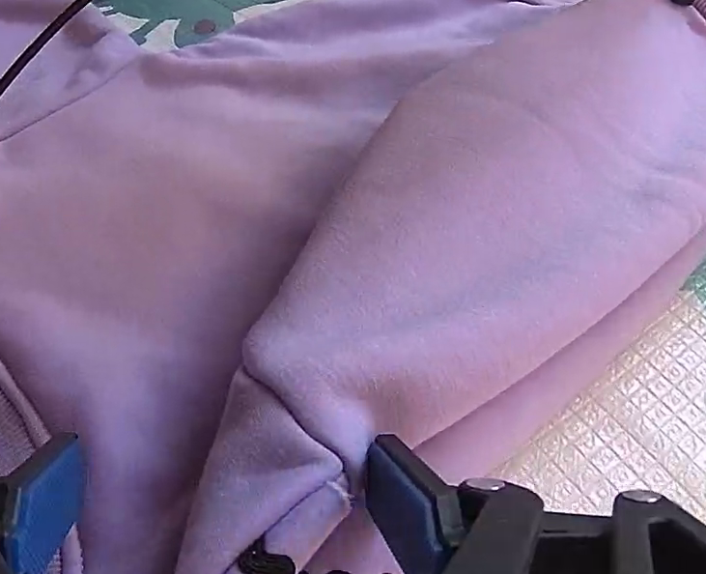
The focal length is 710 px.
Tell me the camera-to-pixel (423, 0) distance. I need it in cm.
40 cm

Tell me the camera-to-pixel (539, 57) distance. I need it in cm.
25 cm

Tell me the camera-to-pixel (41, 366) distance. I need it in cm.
21 cm

